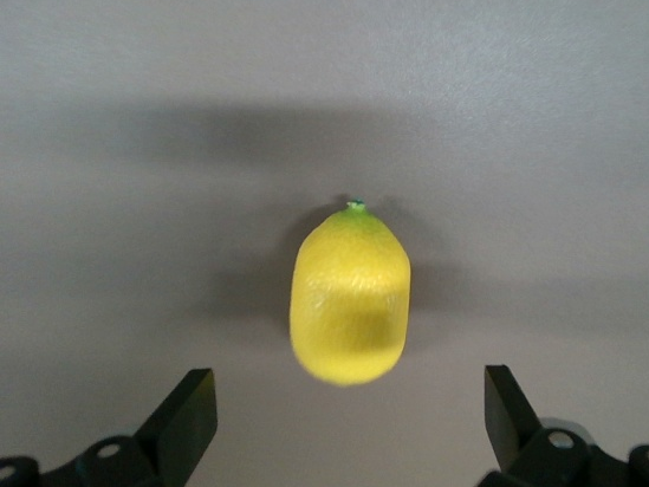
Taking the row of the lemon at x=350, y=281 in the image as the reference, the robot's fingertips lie below it.
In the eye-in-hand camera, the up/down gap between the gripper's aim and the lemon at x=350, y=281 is 2 centimetres up.
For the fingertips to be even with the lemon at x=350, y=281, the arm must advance 4 centimetres.
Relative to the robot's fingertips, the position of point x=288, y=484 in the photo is lower.
